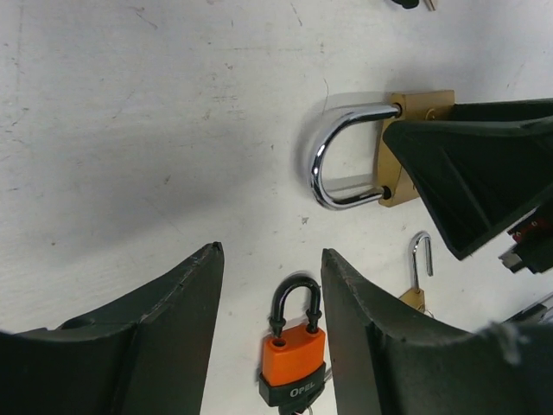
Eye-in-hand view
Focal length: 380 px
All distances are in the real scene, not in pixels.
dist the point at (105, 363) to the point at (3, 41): 119 millimeters
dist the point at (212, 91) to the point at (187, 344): 107 millimeters
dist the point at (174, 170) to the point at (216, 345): 113 millimeters
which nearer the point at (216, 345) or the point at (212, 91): the point at (212, 91)
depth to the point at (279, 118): 185 millimeters
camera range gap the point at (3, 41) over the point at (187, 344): 22 millimeters
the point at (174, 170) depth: 167 millimeters
